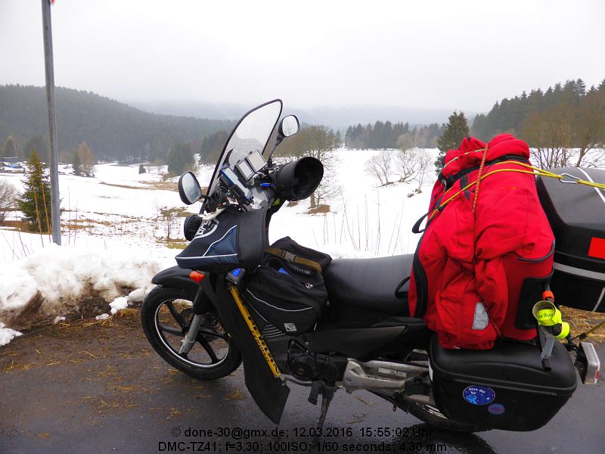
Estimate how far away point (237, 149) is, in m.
1.54
